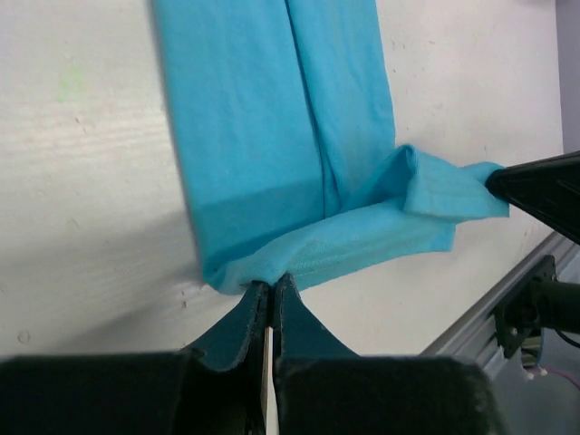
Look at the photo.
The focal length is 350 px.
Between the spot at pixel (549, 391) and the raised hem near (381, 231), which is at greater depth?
the spot at pixel (549, 391)
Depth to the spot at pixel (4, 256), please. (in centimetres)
roughly 13.2 cm
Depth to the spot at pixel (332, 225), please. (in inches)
roughly 6.7 in
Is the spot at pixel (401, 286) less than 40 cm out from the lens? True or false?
true
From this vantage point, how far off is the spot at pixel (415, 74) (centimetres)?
roughly 30.6 cm
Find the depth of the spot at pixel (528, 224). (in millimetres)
roughly 495 mm
